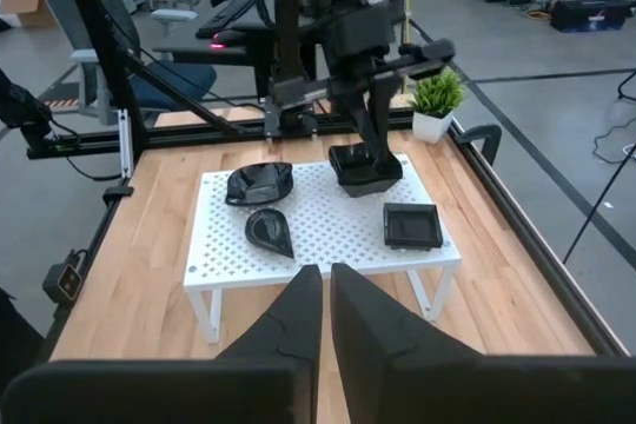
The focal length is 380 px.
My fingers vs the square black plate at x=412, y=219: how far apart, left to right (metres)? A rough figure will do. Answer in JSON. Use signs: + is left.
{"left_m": -0.13}
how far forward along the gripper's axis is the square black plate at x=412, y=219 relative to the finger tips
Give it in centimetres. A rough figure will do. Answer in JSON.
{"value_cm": 33}
